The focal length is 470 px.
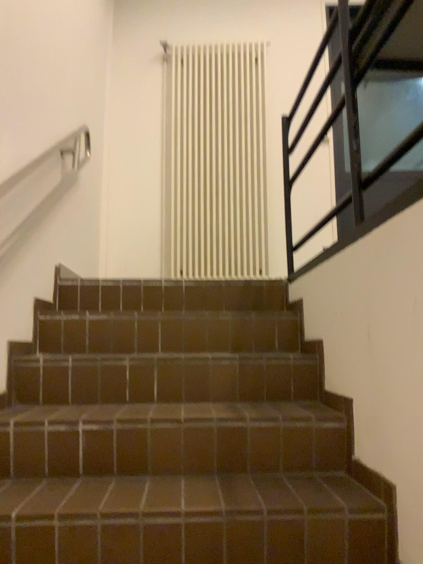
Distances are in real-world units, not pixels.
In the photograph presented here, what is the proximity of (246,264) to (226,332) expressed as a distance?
1462mm

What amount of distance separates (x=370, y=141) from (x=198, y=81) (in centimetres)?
148

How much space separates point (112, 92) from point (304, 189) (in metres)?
1.76

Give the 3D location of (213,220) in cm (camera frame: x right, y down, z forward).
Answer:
(2, -42, 355)

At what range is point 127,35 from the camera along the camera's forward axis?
3.86 m

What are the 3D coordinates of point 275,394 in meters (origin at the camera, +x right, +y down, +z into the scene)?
(0.24, 0.45, 1.76)

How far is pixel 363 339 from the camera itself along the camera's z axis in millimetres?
1362

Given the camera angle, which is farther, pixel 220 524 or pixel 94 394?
pixel 94 394

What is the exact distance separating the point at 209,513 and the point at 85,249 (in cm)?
222

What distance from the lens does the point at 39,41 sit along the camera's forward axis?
6.85 feet

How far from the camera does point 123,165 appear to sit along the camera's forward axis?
370cm

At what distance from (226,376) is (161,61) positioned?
9.75 ft

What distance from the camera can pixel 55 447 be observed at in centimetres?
144

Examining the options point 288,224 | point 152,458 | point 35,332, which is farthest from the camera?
point 288,224

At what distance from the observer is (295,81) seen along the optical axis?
3.69 m

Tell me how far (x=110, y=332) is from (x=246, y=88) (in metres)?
2.49

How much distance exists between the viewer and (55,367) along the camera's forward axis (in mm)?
1753

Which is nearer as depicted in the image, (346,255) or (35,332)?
(346,255)

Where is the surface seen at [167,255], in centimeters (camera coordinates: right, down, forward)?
(-33, -16, 355)

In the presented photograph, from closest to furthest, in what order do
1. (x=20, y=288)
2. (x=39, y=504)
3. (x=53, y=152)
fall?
(x=39, y=504)
(x=20, y=288)
(x=53, y=152)

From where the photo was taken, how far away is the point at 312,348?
72.4 inches

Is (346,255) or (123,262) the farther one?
(123,262)

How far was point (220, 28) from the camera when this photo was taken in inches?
149
